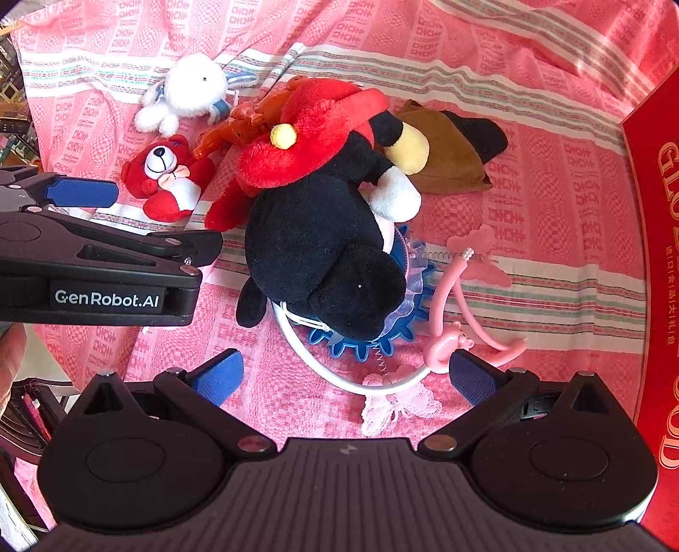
1. Give a pixel on a pink slingshot-like toy, and its distance along the optical axis in inches.
(441, 350), 9.0 inches
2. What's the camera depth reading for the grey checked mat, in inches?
Not in view.
3. blue gear-shaped toy visible? True or false?
True.
4. Can you estimate how far the surface at (499, 367) is from the surface at (255, 439), in inches?
9.2 inches.
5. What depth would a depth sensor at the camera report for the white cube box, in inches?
White cube box not visible.
